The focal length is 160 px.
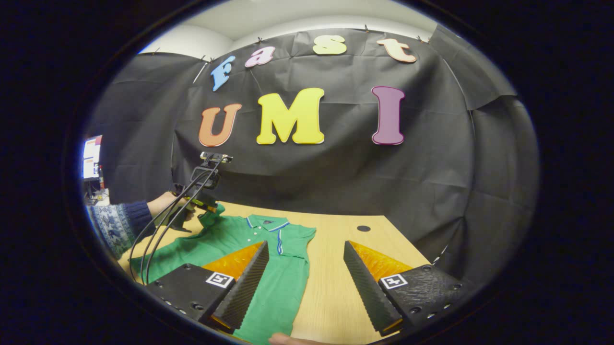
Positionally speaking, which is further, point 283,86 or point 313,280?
point 283,86

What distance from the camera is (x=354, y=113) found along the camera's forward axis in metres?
0.613

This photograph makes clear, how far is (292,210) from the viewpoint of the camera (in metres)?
0.753

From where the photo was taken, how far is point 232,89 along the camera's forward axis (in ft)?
2.502

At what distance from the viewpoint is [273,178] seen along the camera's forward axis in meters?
0.742

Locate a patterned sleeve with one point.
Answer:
(115,225)

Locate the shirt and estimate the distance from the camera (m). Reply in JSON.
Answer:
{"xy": [240, 235], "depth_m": 0.428}

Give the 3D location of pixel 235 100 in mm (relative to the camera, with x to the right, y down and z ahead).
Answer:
(-449, -530, 763)

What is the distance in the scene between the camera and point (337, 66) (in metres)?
0.613

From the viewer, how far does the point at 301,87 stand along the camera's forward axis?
0.665 m

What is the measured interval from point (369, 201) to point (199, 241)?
70.8cm

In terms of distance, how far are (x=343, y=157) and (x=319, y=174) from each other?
0.140 metres

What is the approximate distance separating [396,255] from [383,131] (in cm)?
55.0

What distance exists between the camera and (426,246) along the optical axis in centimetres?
51.6

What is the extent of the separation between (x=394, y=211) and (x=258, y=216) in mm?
622

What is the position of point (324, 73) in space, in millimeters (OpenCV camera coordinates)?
(84, -614, 633)

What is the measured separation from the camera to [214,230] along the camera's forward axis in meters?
0.427

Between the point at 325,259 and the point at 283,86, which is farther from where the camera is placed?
the point at 283,86

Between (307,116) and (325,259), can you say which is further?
(307,116)
